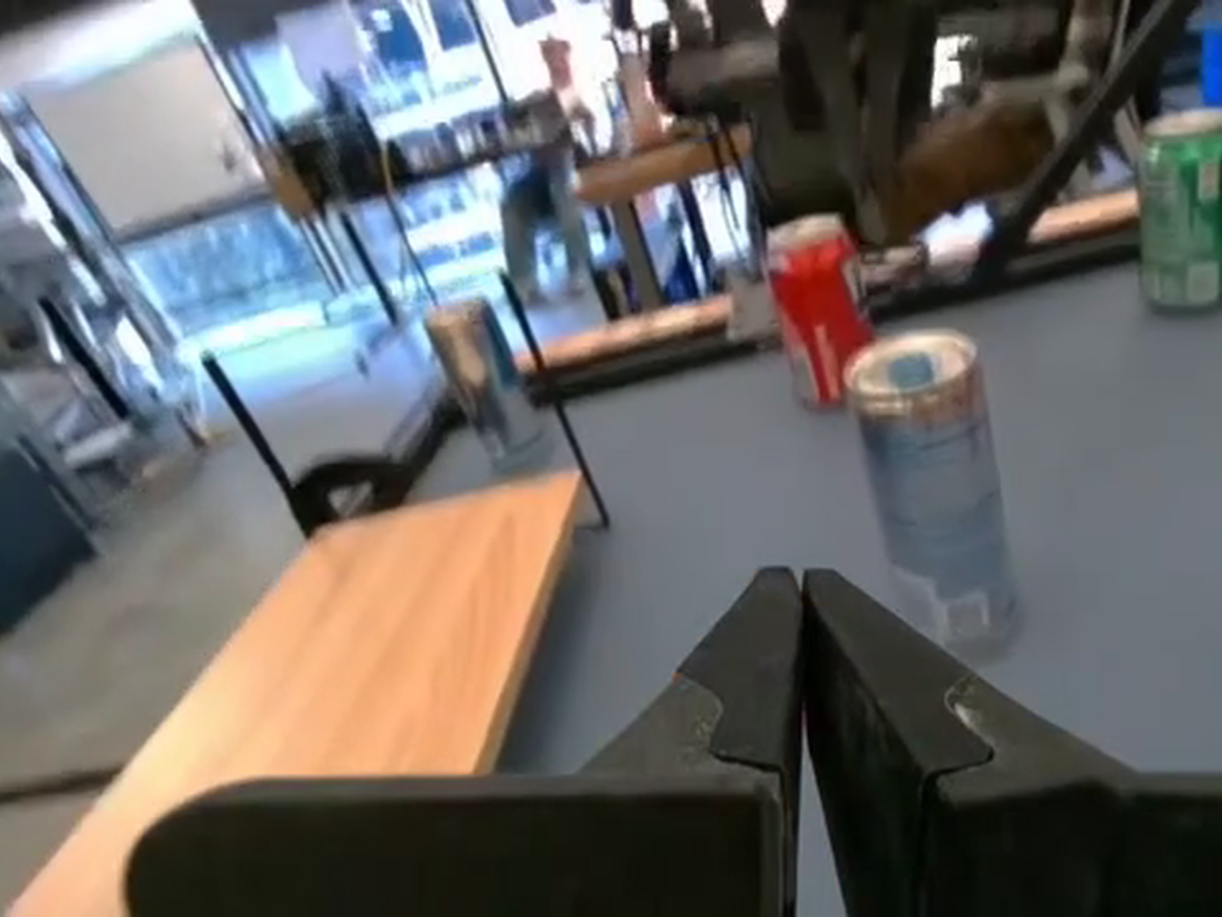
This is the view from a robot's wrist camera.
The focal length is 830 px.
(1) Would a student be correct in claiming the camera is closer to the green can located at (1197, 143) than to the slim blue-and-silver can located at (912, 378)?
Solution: no
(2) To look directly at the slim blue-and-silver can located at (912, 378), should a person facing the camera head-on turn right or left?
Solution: left
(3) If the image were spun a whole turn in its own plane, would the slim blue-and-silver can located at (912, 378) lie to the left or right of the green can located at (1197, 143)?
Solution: left
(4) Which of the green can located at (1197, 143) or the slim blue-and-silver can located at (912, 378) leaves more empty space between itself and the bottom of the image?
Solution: the green can
